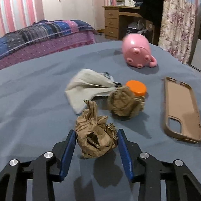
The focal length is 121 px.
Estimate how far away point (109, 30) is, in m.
2.132
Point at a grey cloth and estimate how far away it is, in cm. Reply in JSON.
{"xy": [86, 86], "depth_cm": 20.0}
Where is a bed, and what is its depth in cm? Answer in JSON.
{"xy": [18, 41], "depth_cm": 76.0}
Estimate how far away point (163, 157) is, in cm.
12.3
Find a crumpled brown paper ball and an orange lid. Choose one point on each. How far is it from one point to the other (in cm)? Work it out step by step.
Crumpled brown paper ball: at (96, 137), depth ≈ 10.8 cm
Orange lid: at (137, 88), depth ≈ 20.1 cm
Offset across the image ≈ 9.1 cm
Depth offset = 20.1 - 10.8 = 9.3 cm
Distance = sqrt(offset across the image^2 + depth offset^2) = sqrt(9.1^2 + 9.3^2) = 13.0 cm
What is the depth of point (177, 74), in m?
0.254
